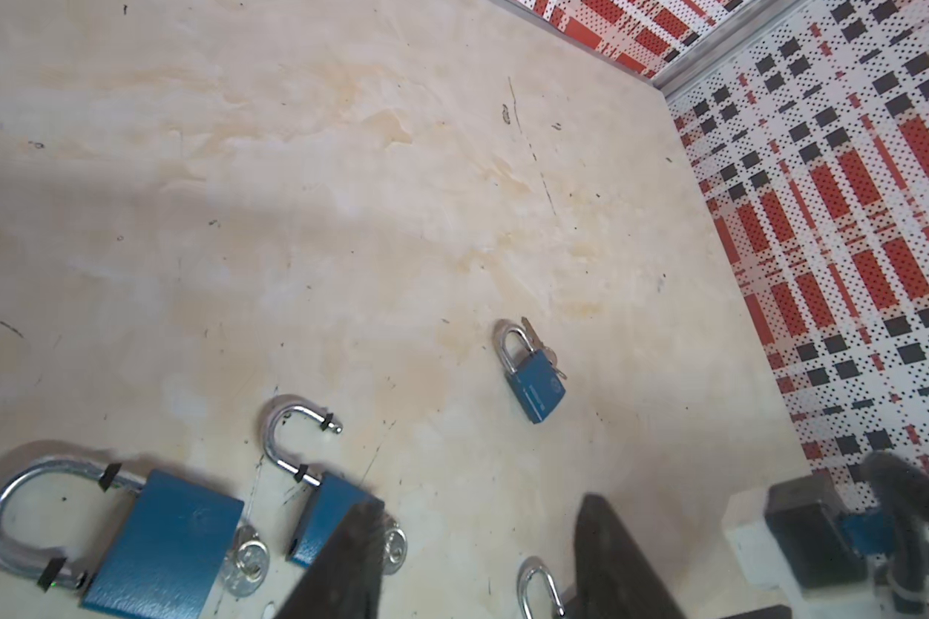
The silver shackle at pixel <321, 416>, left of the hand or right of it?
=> Left for the silver shackle at pixel <321, 416>.
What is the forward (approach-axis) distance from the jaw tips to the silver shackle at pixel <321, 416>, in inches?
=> Around 5.1 in to go.
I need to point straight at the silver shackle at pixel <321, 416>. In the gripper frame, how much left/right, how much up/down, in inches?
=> Aligning the claw with the silver shackle at pixel <321, 416> in the gripper's frame takes 3.0 in to the left and 3.9 in down.
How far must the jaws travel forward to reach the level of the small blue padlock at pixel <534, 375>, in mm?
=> 210 mm from the fingertips.
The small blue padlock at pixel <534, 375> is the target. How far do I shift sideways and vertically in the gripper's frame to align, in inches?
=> The in-plane displacement from the gripper axis to the small blue padlock at pixel <534, 375> amounts to 1.7 in to the right and 5.7 in down.
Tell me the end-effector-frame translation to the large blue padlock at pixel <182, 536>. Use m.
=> It's 0.112 m to the left, 0.093 m down and 0.065 m forward in the gripper's frame.
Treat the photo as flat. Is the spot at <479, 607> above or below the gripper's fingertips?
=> The spot at <479, 607> appears below the gripper's fingertips in the photo.
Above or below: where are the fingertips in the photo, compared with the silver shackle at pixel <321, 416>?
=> In the photo, the fingertips are below the silver shackle at pixel <321, 416>.
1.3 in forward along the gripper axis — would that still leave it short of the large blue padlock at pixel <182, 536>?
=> yes
